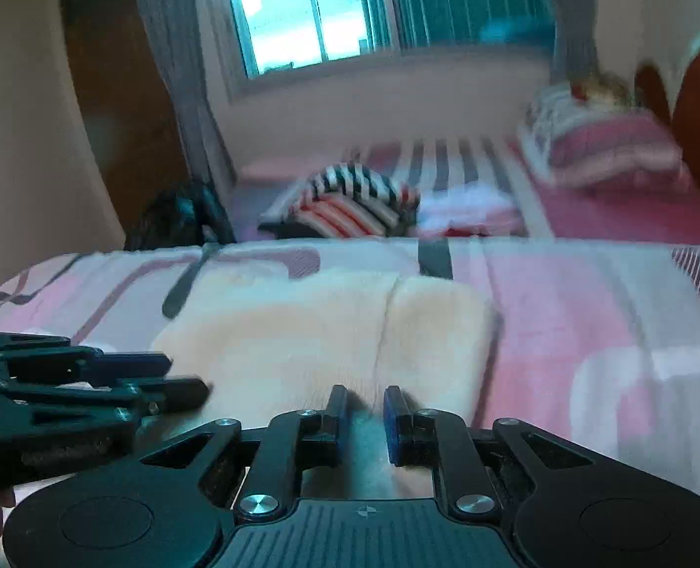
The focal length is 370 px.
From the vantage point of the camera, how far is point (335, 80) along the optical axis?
1544 millimetres

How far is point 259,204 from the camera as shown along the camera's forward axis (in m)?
1.32

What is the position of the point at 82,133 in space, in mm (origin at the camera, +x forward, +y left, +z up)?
(1870, 1834, 1060)

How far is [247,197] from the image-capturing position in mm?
1421

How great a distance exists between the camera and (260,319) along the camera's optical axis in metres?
0.17

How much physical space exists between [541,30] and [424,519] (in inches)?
74.94

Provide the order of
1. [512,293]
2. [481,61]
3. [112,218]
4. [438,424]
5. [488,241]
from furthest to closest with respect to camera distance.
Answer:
1. [112,218]
2. [481,61]
3. [488,241]
4. [512,293]
5. [438,424]

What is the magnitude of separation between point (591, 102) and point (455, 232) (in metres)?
0.74

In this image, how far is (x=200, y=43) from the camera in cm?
149.6

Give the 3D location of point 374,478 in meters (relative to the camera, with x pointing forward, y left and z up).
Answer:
(0.110, -0.008, -0.064)

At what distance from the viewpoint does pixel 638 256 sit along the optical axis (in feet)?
0.73

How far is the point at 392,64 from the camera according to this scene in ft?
4.78

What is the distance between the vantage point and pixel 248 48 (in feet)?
5.34

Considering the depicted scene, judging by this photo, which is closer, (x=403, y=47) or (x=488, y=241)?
(x=488, y=241)

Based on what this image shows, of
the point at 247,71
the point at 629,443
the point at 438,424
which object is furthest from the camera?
the point at 247,71

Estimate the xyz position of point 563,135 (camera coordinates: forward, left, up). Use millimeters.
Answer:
(928, -644, 470)

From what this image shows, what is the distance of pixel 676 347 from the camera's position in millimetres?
147

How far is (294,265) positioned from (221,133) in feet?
5.91

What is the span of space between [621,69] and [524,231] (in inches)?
47.93

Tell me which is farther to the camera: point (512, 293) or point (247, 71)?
point (247, 71)

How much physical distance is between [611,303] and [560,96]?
1.24 metres

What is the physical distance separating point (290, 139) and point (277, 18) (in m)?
0.70
